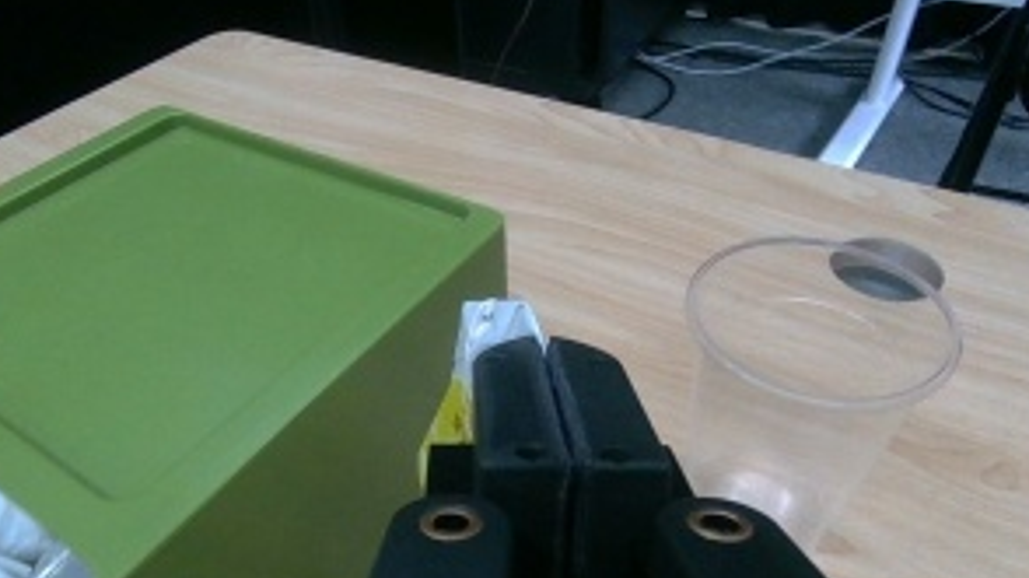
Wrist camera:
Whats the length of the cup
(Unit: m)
0.088 m

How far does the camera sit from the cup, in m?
0.238 m

